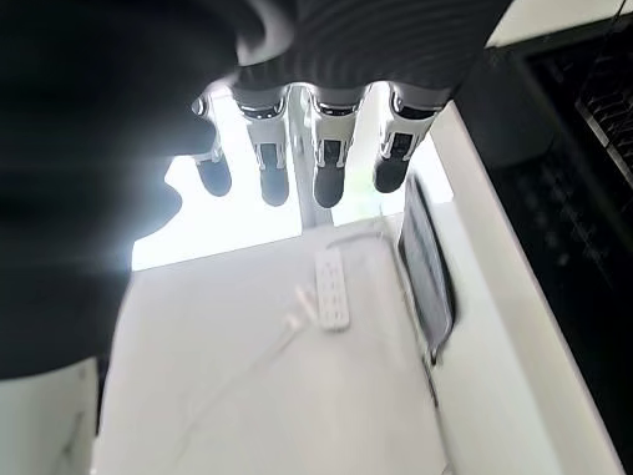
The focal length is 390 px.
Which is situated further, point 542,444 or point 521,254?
point 521,254

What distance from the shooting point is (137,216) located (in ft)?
0.20

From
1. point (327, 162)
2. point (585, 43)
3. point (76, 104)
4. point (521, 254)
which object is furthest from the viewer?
point (585, 43)

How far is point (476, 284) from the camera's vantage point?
369 millimetres

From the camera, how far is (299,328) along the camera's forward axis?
36.98 inches

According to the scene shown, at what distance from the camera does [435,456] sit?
2.544 ft

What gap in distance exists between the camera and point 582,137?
1.566 feet

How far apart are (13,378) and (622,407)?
0.43m

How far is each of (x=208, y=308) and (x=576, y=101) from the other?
0.85m

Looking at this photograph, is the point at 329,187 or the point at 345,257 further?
the point at 345,257

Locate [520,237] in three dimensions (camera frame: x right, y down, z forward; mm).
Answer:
(209, 1, 417)

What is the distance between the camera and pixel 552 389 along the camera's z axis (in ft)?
1.04

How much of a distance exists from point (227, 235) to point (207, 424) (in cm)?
49.2

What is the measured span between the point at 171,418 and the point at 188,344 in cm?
16.9

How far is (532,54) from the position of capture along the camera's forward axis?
543mm

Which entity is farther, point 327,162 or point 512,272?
point 512,272

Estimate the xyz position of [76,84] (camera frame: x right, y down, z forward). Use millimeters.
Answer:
(-28, -18, 46)

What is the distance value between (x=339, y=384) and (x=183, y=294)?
0.47m

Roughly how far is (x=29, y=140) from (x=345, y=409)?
88.8 cm

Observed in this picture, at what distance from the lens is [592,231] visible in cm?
41.6

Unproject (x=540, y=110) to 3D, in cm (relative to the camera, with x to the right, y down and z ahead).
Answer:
(26.8, -15.2, 49.5)

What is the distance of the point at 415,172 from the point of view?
0.53m

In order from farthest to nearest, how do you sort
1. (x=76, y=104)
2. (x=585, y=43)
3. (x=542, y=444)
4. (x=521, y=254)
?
(x=585, y=43) → (x=521, y=254) → (x=542, y=444) → (x=76, y=104)
